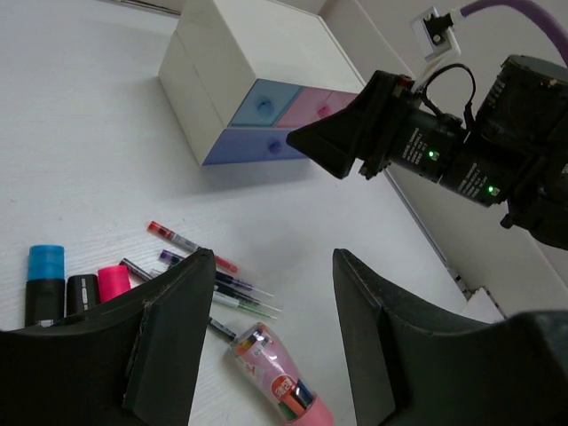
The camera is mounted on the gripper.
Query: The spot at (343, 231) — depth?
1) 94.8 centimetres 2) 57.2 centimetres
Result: 2) 57.2 centimetres
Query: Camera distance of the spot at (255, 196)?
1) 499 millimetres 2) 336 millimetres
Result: 1) 499 millimetres
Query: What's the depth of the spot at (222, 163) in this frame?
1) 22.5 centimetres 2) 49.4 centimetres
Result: 2) 49.4 centimetres
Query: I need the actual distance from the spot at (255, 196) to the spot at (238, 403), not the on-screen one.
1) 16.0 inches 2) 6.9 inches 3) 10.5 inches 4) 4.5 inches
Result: 3) 10.5 inches
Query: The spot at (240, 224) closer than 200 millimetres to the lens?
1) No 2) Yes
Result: 1) No
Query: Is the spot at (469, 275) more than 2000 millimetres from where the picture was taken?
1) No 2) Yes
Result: 1) No
